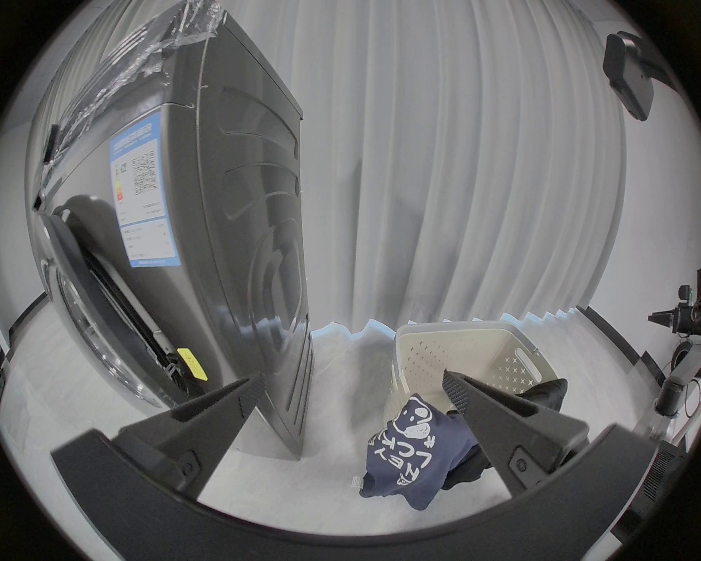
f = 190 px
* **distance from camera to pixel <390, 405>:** 44 centimeters.
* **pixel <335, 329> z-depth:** 92 centimeters.
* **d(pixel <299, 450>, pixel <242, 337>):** 45 centimeters.
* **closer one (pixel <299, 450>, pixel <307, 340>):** Pixel <299, 450>.
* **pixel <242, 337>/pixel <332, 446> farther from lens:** Pixel <332, 446>.
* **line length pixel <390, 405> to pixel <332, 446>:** 23 centimeters.
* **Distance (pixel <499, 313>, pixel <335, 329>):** 89 centimeters.
